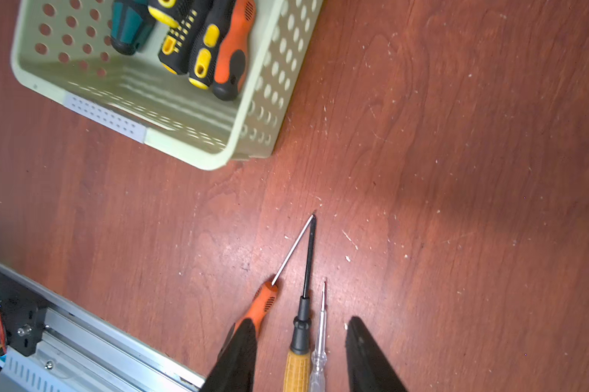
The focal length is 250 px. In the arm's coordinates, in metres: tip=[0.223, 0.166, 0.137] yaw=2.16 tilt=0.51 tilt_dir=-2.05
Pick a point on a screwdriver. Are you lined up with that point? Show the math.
Screwdriver: pixel (231, 65)
Going straight down, the gripper lands at: (339, 246)
Gap right in the picture ≈ -0.089 m
Gap up in the picture ≈ 0.146 m
Picture right, in the arm's axes = (cos(yaw), sin(yaw)) = (cos(2.16), sin(2.16)) = (-0.556, 0.831)
Picture up, in the arm's axes = (-sin(yaw), cos(yaw)) = (-0.831, -0.556)
Move = gap right × picture right + gap up × picture up = -0.089 × (-0.556, 0.831) + 0.146 × (-0.831, -0.556) = (-0.072, -0.155) m
Goal = tip + move = (0.223, 0.166) + (-0.072, -0.155) = (0.151, 0.011) m
Length of the move = √((-0.072)² + (-0.155)²) = 0.171 m
Lined up (within 0.02 m)? 0.171 ≥ 0.02, so no
